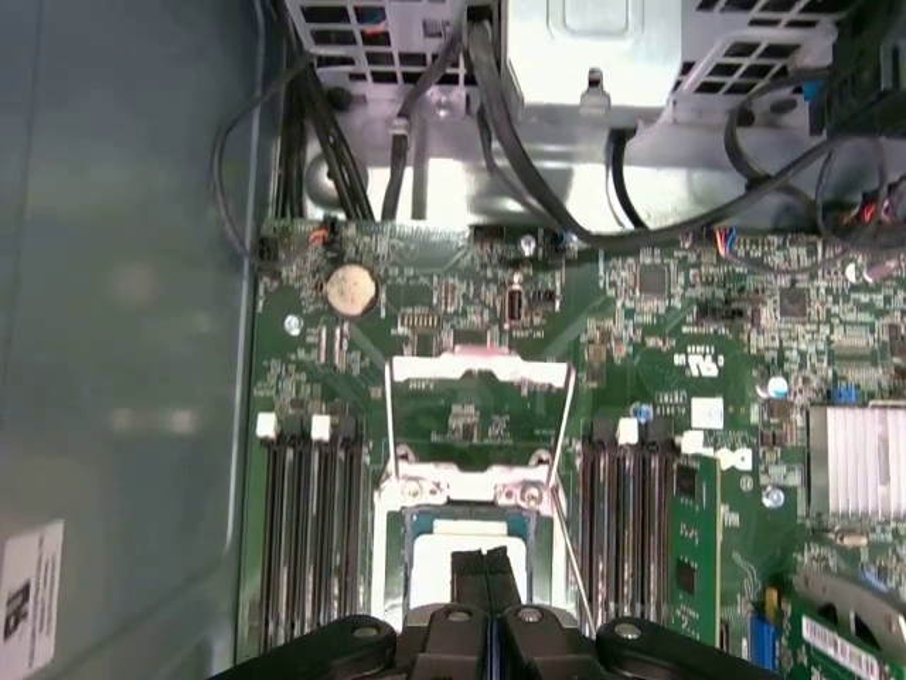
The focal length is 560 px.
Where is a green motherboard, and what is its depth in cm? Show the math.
Pixel: (697, 361)
Edge pixels: (248, 440), (810, 440)
Apparent span = 810 - 248 = 562 px
Actual span: about 22.6 cm
Distance from the camera = focal length * actual span / apparent span = 560 * 22.6 / 562 = 22.5 cm
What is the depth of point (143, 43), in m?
0.152
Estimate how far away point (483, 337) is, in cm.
22.9
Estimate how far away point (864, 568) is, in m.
0.220
